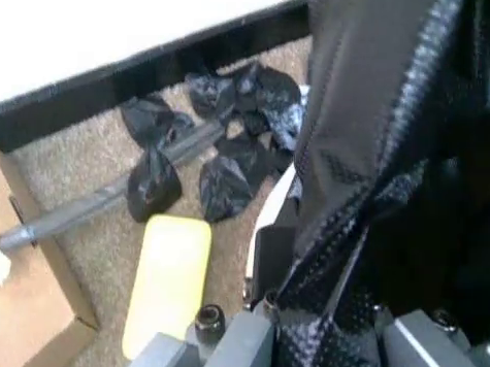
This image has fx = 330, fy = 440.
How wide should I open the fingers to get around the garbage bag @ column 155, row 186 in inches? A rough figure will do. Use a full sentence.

The width across the garbage bag @ column 155, row 186 works out to 2 inches.

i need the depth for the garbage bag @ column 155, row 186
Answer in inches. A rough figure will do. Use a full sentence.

Relative to the camera, the garbage bag @ column 155, row 186 sits at a depth of 14 inches.

